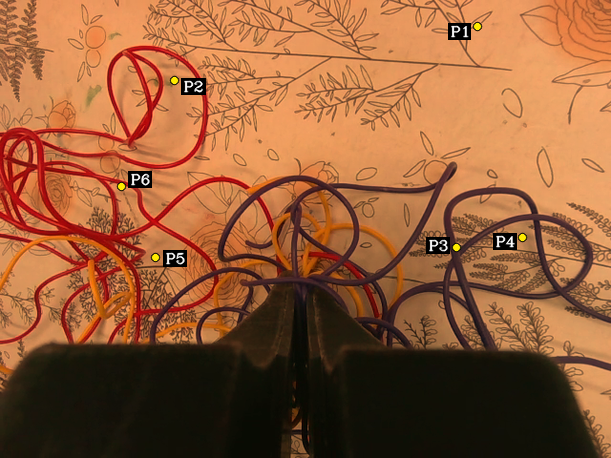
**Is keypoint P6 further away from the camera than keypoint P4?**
Yes.

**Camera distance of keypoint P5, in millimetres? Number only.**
177

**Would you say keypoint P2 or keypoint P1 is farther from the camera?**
keypoint P2

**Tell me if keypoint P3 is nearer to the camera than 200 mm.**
Yes.

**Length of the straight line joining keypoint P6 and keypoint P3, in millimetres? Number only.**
153

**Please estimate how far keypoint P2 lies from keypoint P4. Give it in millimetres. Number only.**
157

